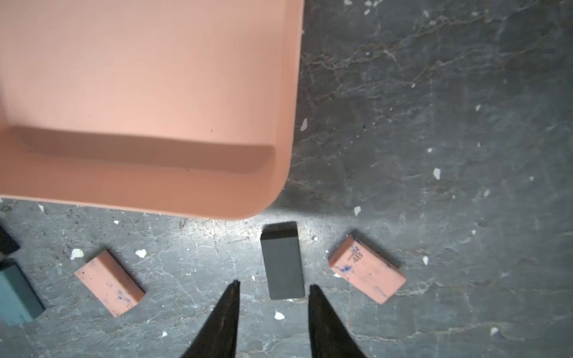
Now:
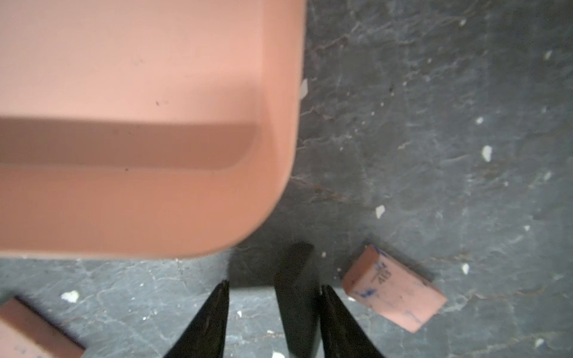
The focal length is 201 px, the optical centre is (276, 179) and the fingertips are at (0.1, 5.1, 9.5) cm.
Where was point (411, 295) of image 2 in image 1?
[378, 273]
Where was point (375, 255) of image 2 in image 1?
[351, 241]
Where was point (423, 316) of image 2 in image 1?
[388, 292]
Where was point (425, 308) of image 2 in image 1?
[389, 285]
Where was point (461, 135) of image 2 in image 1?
[416, 159]
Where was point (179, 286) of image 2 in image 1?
[213, 253]
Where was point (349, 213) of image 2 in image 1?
[335, 210]
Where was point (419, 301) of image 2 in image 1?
[384, 279]
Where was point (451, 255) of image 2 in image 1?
[414, 248]
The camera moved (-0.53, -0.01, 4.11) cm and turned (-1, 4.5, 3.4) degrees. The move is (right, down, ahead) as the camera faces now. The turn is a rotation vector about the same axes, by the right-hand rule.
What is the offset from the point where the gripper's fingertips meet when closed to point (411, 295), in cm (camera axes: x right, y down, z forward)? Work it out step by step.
Same point in image 1: (378, 273)
Lens distortion: small
With the camera's turn undone = (378, 273) rotated by (1, -4.5, -3.4) degrees = (363, 260)
Parallax in x = 363 - 411 = -48 px
Pixels from centre = 363 - 276 = 87 px
Depth = (focal length · move right - pixels from centre · move ahead) / parallax = (201 · (-0.53) - 87 · 4.11) / (-48) = (-106.53 - 357.57) / (-48) = -464.1 / (-48) = 9.7 cm
Right of the camera ≈ 6.5 cm
Down from the camera ≈ 5.2 cm
Offset = (right, down, depth) - fingertips = (6.5, 5.2, 9.7) - (0.1, 5.1, 9.5) = (6.4, 0.1, 0.2) cm
Between the fingers? no
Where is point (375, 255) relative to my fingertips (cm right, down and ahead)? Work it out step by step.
Same point in image 1: (351, 241)
Lens distortion: small
With the camera's turn undone = (351, 241) rotated by (1, -4.5, -3.4) degrees = (336, 232)
Parallax in x = 336 - 375 = -39 px
Pixels from centre = 336 - 276 = 60 px
Depth = (focal length · move right - pixels from centre · move ahead) / parallax = (201 · (-0.53) - 60 · 4.11) / (-39) = (-106.53 - 246.6) / (-39) = -353.13 / (-39) = 9.1 cm
Right of the camera ≈ 4.5 cm
Down from the camera ≈ 3.2 cm
Offset = (right, down, depth) - fingertips = (4.5, 3.2, 9.1) - (0.1, 5.1, 9.5) = (4.4, -1.9, -0.4) cm
Between the fingers? no
